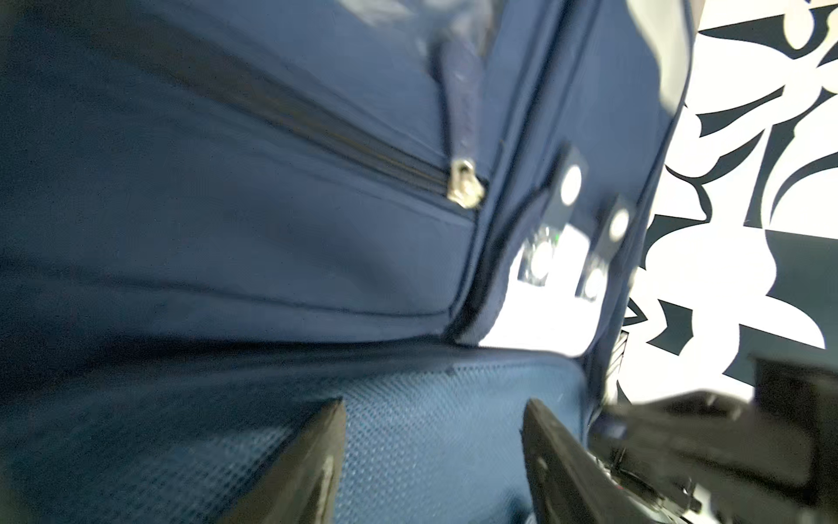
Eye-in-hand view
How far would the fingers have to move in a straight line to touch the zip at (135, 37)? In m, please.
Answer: 0.109 m.
